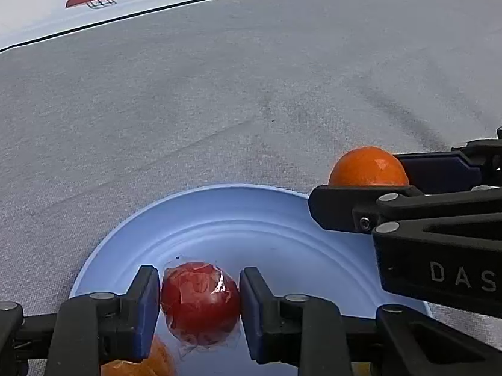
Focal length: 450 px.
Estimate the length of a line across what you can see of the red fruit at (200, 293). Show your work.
Actual span ~ 2.8 cm
Edges: (200, 261), (200, 345)
Span in the image = 345 - 261 = 84 px
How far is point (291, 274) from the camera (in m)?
0.27
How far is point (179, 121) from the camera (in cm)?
36.5
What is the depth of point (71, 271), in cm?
25.9
